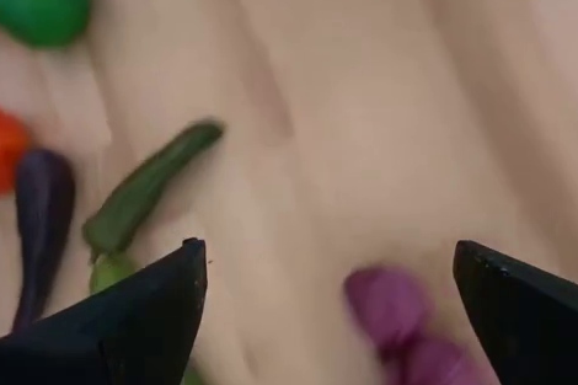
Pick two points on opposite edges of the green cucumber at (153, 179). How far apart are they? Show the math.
Physical span: about 12.7 cm
Edges: (91, 251), (207, 119)
Apparent span = sqrt((207 - 91)^2 + (251 - 119)^2) = 176 px
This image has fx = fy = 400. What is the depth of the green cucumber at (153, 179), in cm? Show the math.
Distance = focal length * physical span / apparent span = 400 * 12.7 / 176 = 28.9 cm
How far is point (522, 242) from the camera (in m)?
0.239
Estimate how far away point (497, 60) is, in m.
0.247
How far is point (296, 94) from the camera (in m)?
0.280
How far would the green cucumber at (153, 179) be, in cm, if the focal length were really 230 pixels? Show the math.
Distance = focal length * physical span / apparent span = 230 * 12.7 / 176 = 16.6 cm
